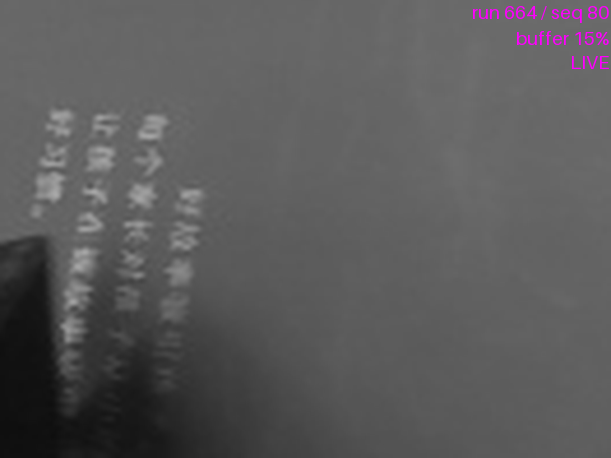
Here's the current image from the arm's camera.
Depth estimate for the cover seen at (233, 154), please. ~0.09 m
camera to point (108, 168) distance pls ~0.10 m
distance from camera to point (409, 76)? ~0.09 m
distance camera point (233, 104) ~0.09 m
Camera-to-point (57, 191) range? ~0.10 m
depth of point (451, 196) ~0.08 m
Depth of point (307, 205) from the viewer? ~0.09 m
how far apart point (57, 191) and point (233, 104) ~0.02 m
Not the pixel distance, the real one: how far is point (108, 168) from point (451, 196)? ~0.03 m
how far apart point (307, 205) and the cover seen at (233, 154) ~0.01 m
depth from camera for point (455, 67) ~0.09 m
